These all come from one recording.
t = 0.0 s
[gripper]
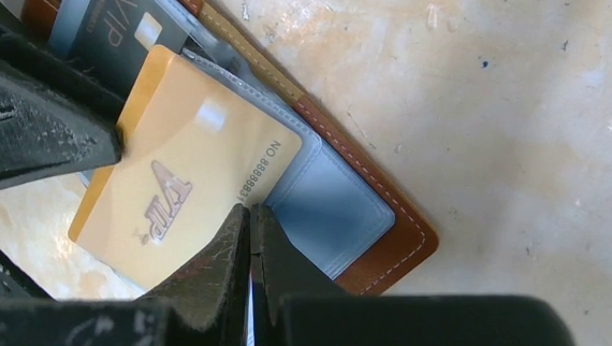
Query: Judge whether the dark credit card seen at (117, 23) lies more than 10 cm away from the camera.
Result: Yes
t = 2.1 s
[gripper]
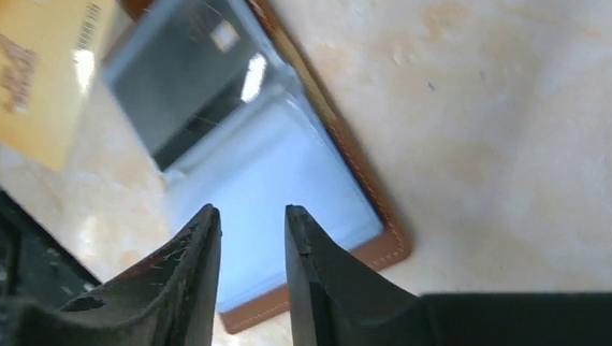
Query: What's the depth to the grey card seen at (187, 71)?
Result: Estimated at 20.2 cm.
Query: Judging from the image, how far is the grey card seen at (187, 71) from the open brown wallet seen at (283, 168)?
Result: I get 6.3 cm.
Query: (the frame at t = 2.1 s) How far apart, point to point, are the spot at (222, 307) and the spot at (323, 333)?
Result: That's roughly 16.1 cm.
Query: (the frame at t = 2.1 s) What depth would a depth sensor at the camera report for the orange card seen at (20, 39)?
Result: 15.3 cm or so.
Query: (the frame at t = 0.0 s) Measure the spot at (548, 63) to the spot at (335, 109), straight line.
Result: It's about 5.5 cm.
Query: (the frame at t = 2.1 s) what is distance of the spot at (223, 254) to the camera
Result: I'd say 21.4 cm.
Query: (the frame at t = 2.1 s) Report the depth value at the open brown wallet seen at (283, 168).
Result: 19.0 cm, roughly.
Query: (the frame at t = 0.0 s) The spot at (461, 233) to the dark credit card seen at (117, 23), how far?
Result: About 12.8 cm, straight-line.
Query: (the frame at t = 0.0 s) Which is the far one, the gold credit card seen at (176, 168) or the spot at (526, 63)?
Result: Looks like the gold credit card seen at (176, 168).
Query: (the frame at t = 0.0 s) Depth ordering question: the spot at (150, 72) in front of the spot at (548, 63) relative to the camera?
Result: No
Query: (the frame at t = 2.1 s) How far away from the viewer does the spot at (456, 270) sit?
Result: Depth: 17.0 cm.
